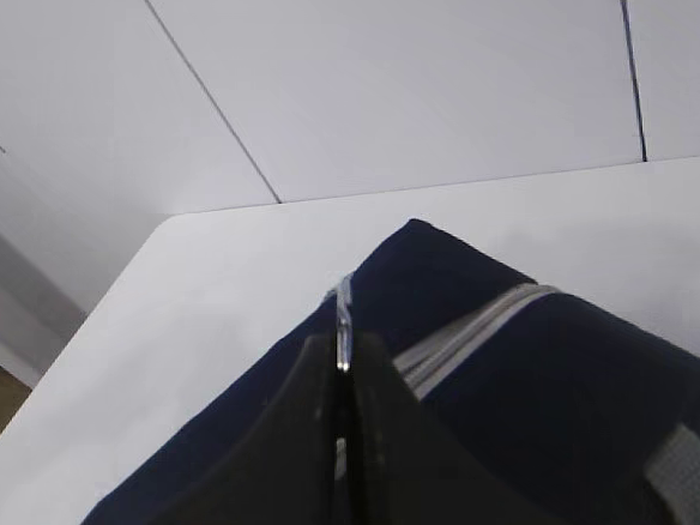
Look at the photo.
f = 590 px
Operator: From this vantage point, how far off is the surface at <475, 495>? Answer in a sentence.
Robot: The z-distance from the camera to the surface at <475, 495> is 6.7 centimeters.
Operator: Estimate the distance from the camera to the surface at <373, 506>. Answer in a sentence.
Robot: The image puts the surface at <373, 506> at a depth of 6.8 centimeters.
Operator: So how far away from us is the surface at <456, 92> in this picture? Answer in a sentence.
Robot: The z-distance from the camera to the surface at <456, 92> is 53.9 centimeters.
